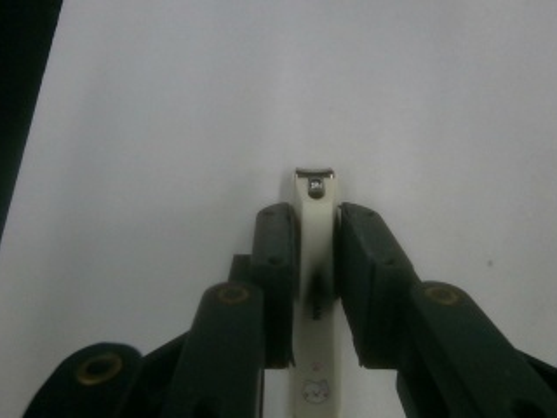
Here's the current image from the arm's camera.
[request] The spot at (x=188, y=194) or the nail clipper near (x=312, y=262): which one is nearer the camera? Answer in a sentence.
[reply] Weighing the spot at (x=188, y=194) against the nail clipper near (x=312, y=262) for camera distance, the nearer is the nail clipper near (x=312, y=262).
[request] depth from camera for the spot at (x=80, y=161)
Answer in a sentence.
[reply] The estimated depth of the spot at (x=80, y=161) from the camera is 11.3 centimetres.
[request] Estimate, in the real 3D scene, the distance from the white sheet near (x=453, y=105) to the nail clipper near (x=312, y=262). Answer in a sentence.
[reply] The direct distance between the white sheet near (x=453, y=105) and the nail clipper near (x=312, y=262) works out to 6.7 centimetres.
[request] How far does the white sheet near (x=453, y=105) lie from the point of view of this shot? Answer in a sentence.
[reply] The photo places the white sheet near (x=453, y=105) at a depth of 11.4 centimetres.
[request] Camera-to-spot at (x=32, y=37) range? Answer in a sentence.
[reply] Along the camera's viewing axis, the spot at (x=32, y=37) is 11.8 centimetres out.
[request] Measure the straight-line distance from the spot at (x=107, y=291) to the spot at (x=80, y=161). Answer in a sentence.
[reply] In the real scene, the spot at (x=107, y=291) and the spot at (x=80, y=161) are separated by 4.0 centimetres, point to point.
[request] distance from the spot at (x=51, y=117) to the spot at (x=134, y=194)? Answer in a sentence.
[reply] The spot at (x=134, y=194) lies at a distance from the spot at (x=51, y=117) of about 3.6 centimetres.
